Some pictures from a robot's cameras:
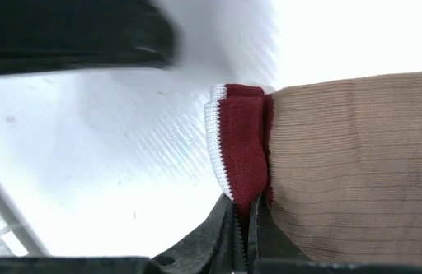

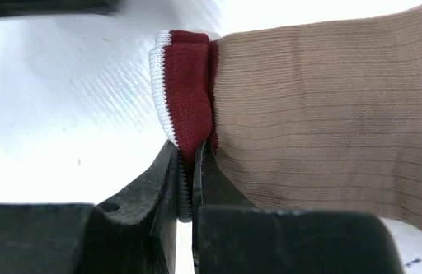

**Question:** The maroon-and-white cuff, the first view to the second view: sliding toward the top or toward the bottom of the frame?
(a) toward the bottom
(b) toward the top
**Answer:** b

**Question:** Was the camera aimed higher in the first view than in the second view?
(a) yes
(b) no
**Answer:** a

